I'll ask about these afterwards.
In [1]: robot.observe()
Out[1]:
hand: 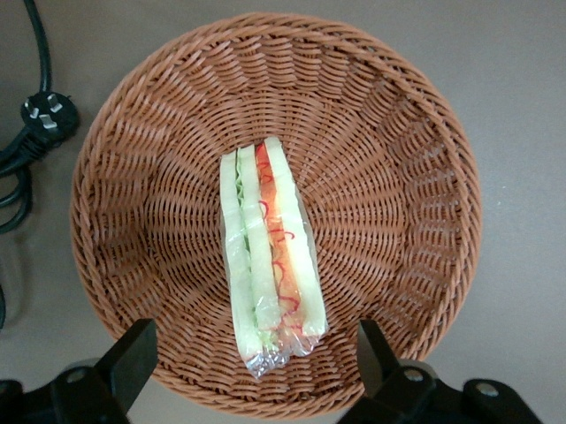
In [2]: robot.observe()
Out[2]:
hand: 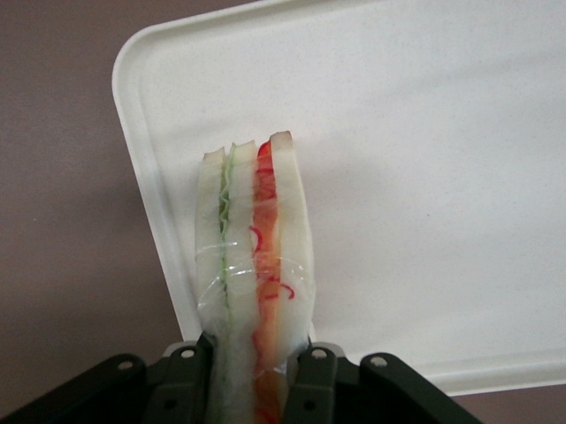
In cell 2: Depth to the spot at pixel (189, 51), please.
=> about 20.3 cm
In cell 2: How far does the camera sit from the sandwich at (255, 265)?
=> about 13.3 cm
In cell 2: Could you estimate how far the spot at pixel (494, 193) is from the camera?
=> about 21.4 cm
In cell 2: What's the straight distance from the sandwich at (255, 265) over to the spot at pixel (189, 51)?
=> about 14.4 cm
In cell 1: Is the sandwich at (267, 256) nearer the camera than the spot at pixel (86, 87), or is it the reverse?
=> the sandwich at (267, 256)
